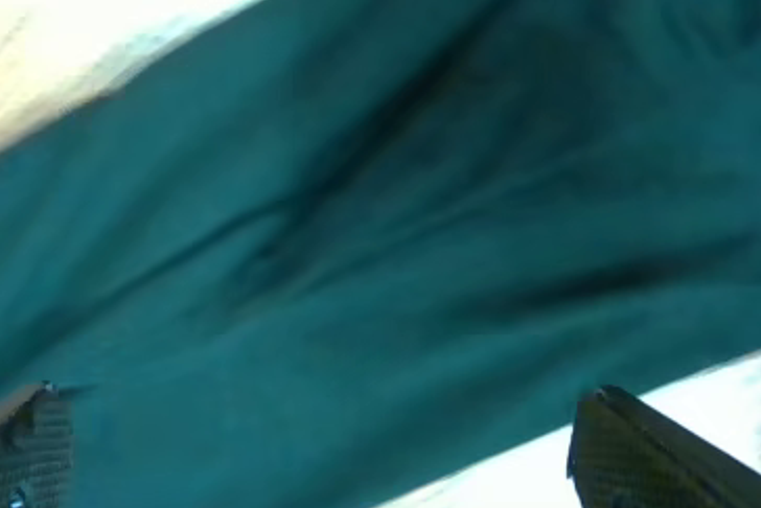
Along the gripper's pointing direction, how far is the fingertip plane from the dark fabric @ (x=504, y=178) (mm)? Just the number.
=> 146
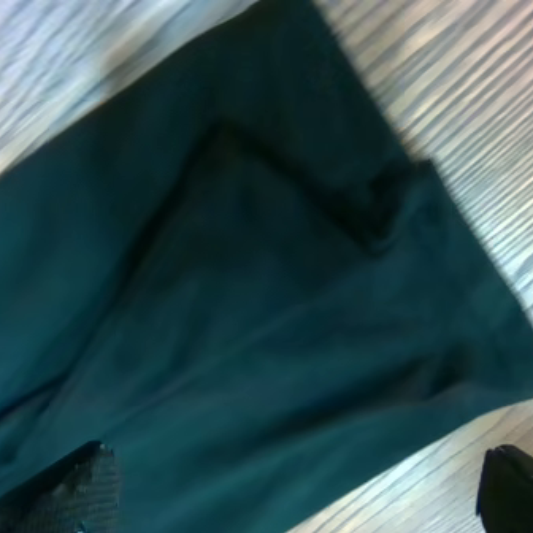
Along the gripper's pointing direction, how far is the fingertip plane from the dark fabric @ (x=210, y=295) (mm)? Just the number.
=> 103
